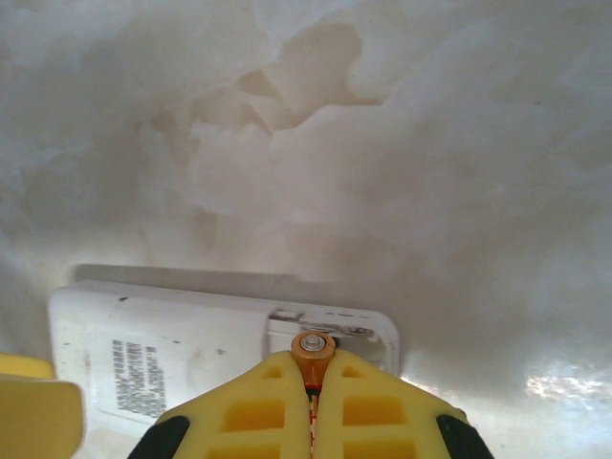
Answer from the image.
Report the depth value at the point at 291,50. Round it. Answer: 11cm
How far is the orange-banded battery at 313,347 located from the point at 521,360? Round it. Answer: 6cm
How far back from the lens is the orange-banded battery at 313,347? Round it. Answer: 9cm
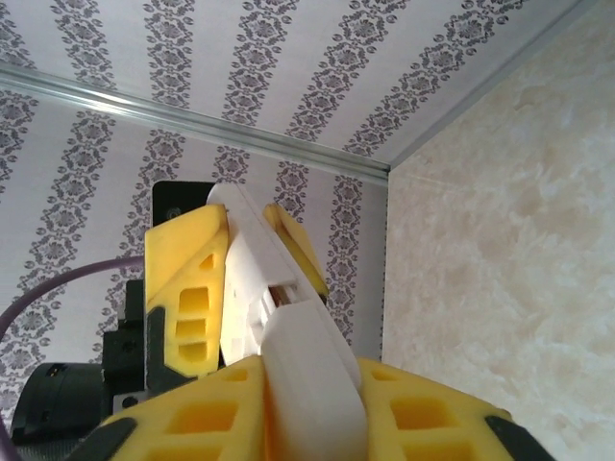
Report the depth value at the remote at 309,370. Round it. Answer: 8cm
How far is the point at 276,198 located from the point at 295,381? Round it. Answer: 75cm
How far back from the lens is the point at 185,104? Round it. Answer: 74cm
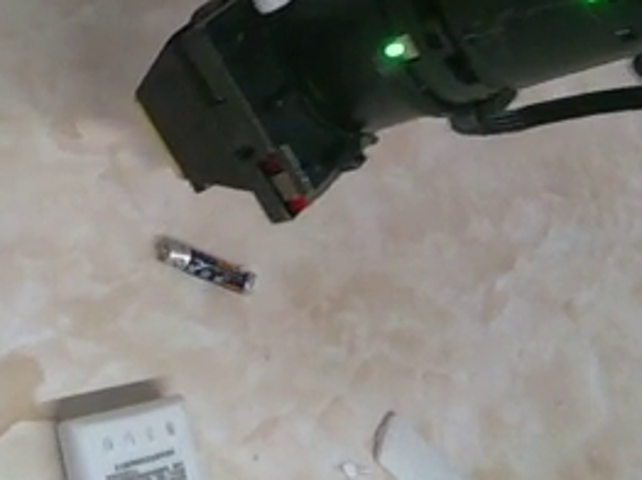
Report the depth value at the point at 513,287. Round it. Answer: 53cm
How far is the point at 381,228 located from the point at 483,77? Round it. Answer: 22cm
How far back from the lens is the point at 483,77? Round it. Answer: 26cm
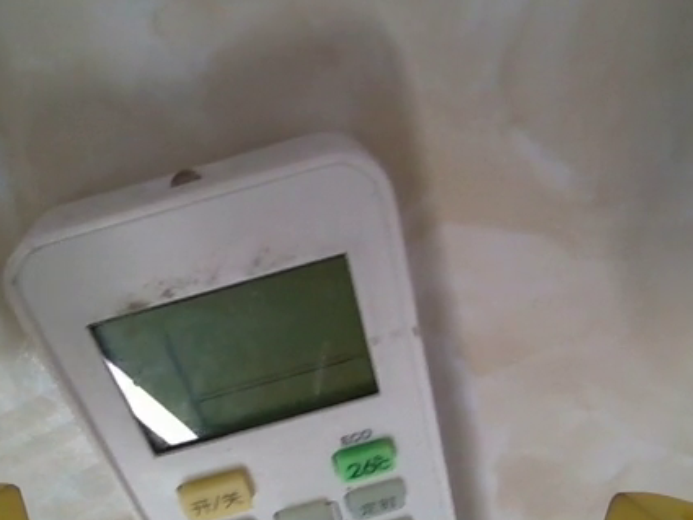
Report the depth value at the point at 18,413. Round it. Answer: 11cm
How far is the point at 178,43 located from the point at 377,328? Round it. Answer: 5cm
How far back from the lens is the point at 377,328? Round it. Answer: 10cm
